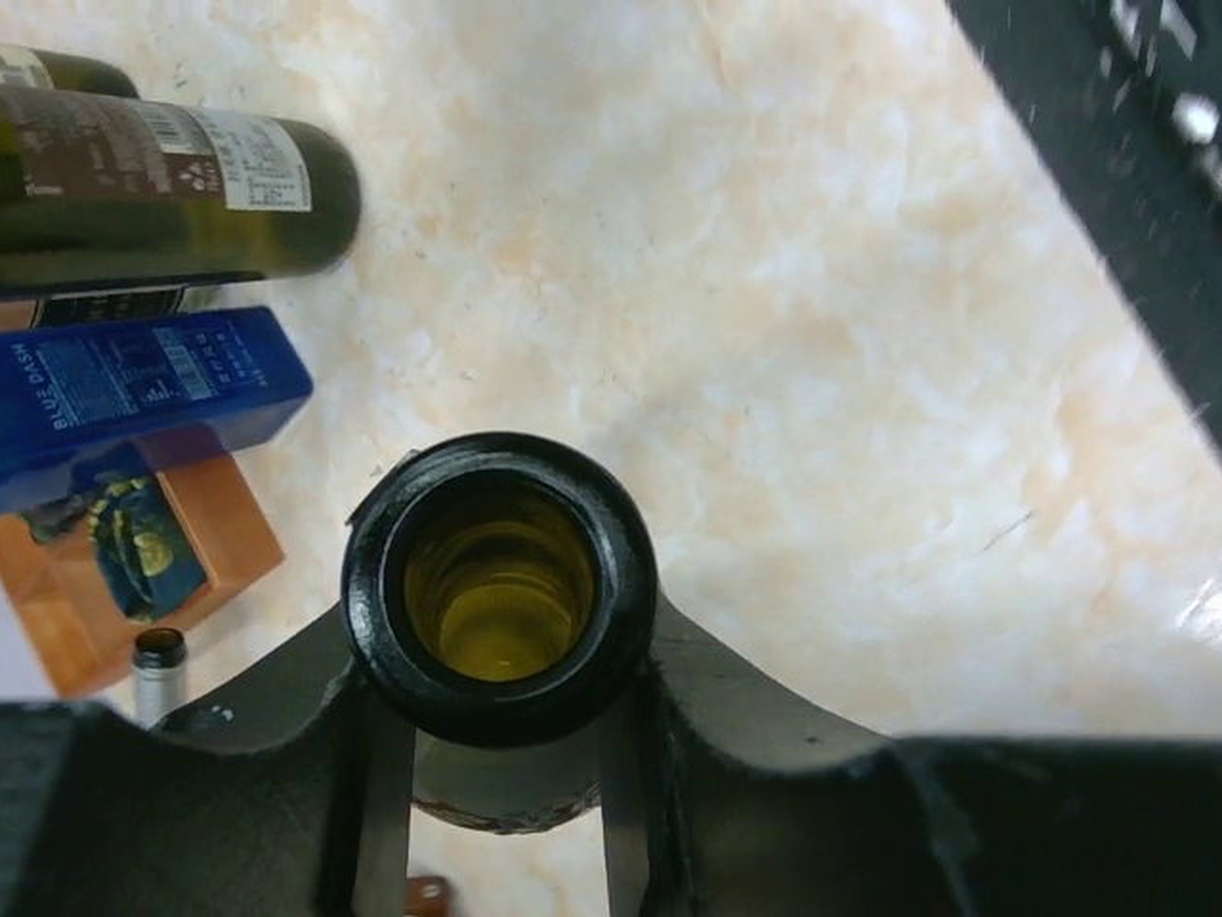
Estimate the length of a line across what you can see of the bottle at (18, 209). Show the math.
Actual span: about 7.2 cm
Endpoints: (10, 299), (30, 88)
Span in the image = sqrt((30 - 10)^2 + (299 - 88)^2) = 212 px
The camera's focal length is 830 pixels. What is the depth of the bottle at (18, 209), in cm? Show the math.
Depth = focal length * actual span / span in the image = 830 * 7.2 / 212 = 28.2 cm
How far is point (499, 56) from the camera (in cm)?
34.0
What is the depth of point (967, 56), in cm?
25.2
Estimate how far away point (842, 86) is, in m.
0.273
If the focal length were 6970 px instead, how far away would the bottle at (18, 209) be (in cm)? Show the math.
Depth = focal length * actual span / span in the image = 6970 * 7.2 / 212 = 236.7 cm
